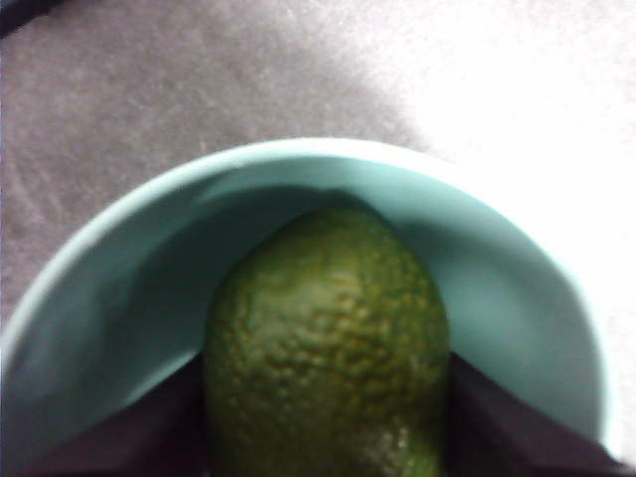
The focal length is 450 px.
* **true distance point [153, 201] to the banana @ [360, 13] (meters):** banana not found
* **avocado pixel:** [327, 348]
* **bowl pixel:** [518, 298]
